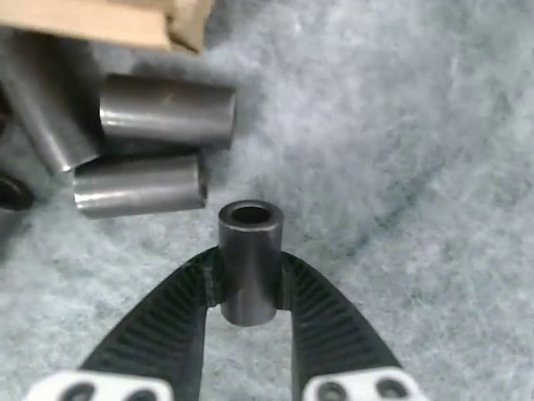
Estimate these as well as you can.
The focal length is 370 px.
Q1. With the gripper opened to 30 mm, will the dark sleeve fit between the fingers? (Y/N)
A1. Y

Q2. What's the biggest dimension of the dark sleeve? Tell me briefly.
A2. 38 mm, roughly.

